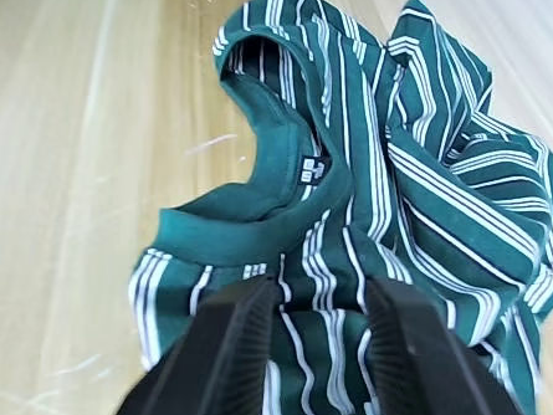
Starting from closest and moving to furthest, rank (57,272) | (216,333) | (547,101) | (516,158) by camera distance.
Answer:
(216,333), (57,272), (516,158), (547,101)

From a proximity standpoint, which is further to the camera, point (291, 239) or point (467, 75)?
point (467, 75)

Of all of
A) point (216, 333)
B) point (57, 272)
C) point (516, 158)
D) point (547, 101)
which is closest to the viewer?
point (216, 333)

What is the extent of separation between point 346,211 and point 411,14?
177 mm

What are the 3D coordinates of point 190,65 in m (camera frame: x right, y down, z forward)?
(-0.050, -0.083, 0.236)

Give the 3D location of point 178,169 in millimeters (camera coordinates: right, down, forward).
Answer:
(-47, -18, 188)

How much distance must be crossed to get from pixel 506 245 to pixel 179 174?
0.526 feet

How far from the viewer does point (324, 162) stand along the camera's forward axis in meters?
0.208

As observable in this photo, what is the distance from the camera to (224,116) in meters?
0.221

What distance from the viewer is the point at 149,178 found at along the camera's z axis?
0.179 metres

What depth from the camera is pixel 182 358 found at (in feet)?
0.203

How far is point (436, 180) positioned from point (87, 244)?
165 millimetres

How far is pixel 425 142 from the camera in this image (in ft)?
0.794

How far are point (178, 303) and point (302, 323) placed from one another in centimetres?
4.9

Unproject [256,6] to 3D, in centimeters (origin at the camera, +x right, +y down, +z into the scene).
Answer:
(-1.2, -12.7, 26.1)

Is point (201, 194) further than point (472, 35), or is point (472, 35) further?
point (472, 35)

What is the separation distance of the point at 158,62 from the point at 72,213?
112mm

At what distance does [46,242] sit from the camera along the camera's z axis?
14.5 cm

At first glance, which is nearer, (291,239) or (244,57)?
(291,239)

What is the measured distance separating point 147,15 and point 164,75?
0.053 m

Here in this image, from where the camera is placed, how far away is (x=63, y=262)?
14.2cm

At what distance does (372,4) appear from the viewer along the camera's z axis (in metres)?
0.389

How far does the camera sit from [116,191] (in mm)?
168
